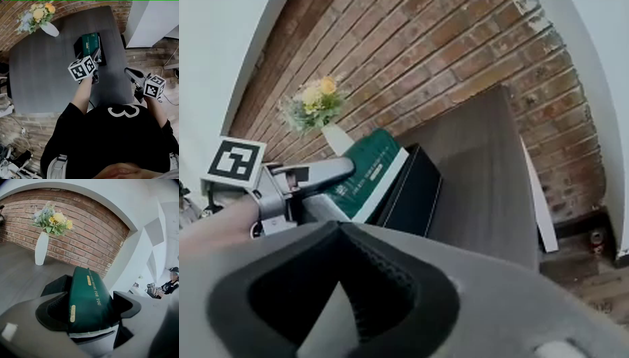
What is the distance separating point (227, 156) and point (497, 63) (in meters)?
0.641

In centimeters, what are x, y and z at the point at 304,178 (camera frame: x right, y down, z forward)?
(-11.3, 0.3, 22.0)

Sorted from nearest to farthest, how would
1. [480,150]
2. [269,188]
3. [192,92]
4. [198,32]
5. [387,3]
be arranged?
[269,188]
[480,150]
[387,3]
[198,32]
[192,92]

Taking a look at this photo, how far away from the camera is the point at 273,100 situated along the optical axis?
0.852m

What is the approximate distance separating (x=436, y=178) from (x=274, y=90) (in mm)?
903

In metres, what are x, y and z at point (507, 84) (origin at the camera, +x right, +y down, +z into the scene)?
(0.307, -0.248, 0.540)

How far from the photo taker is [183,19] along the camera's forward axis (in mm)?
470

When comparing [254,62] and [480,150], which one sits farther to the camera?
[254,62]

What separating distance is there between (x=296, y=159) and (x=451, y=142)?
0.981 metres

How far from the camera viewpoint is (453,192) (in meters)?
0.365

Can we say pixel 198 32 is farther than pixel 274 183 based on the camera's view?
Yes

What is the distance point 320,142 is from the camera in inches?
37.35

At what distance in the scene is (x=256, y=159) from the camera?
0.195 m

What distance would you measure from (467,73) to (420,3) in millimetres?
239

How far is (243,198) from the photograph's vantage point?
18.8 cm

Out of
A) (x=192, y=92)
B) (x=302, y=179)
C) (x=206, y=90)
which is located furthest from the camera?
(x=192, y=92)

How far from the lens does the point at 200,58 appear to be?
2.102 ft

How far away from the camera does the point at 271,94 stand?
83.1cm

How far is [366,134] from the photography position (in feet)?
2.672

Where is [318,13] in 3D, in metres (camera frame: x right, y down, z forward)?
(-0.262, -0.558, 0.506)

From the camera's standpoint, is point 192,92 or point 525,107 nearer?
point 525,107

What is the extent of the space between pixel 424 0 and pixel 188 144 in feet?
10.554

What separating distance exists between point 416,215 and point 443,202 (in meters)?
0.066
